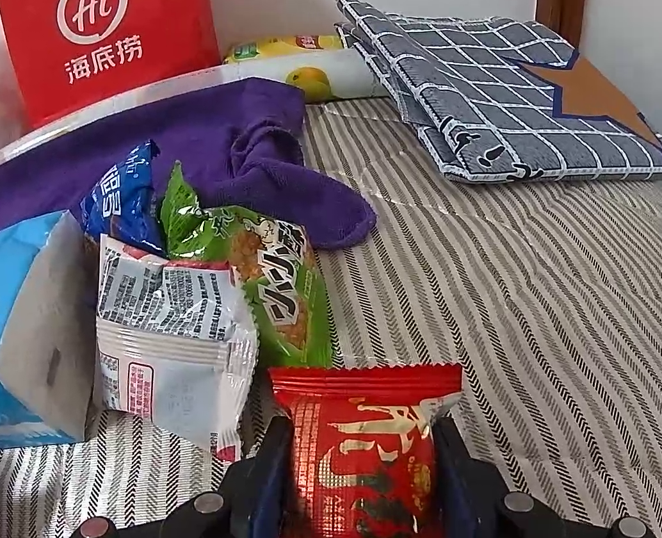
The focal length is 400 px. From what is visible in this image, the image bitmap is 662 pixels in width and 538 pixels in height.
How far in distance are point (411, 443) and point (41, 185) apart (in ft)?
1.246

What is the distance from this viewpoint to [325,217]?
189 mm

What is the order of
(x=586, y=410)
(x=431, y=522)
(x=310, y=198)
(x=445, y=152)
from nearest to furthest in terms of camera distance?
(x=431, y=522) < (x=586, y=410) < (x=310, y=198) < (x=445, y=152)

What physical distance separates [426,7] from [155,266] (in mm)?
526

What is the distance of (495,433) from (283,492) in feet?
0.240

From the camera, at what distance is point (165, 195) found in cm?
13.3

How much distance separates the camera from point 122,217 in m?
0.136

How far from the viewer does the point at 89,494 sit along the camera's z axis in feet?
0.338

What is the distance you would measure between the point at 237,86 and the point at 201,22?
4.13 inches

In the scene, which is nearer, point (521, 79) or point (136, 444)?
point (136, 444)

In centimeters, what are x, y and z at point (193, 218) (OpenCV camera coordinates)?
(-4.5, -1.8, 12.4)

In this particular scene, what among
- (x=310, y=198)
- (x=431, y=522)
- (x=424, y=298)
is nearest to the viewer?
(x=431, y=522)

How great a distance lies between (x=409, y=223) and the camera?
0.667ft

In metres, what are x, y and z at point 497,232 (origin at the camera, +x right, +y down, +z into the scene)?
(0.087, -0.021, 0.195)

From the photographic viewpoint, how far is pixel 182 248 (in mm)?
125

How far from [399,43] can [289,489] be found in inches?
12.08

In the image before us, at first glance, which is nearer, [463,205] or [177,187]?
[177,187]

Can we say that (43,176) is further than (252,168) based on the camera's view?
Yes

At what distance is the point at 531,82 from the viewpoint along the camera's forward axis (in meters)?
0.314

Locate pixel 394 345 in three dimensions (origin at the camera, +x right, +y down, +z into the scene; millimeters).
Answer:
(24, 29, 146)

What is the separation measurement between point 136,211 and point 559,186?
25.4cm

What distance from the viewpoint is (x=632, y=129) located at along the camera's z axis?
0.266 meters

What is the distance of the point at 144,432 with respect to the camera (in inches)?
4.87
